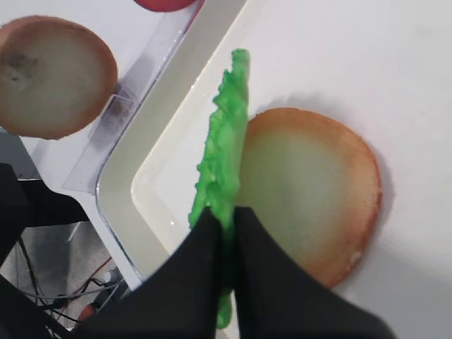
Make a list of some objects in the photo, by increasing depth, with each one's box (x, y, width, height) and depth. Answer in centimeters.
- white plastic tray: [99, 0, 353, 339], 18.0 cm
- clear plastic strip: [62, 0, 141, 195], 28.7 cm

